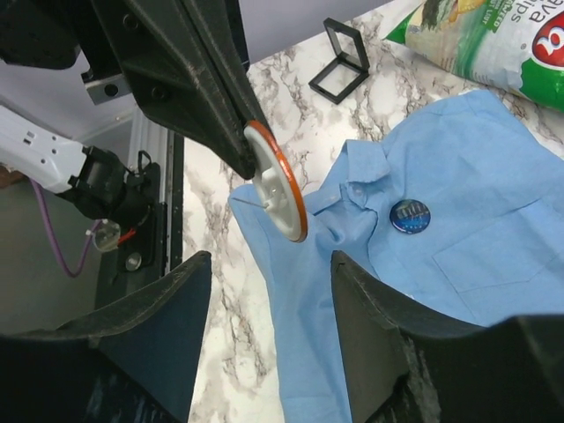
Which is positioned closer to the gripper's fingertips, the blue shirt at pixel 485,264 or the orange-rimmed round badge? the orange-rimmed round badge
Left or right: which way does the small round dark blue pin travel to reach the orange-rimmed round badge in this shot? left
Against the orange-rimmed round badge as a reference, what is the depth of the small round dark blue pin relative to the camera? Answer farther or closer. farther
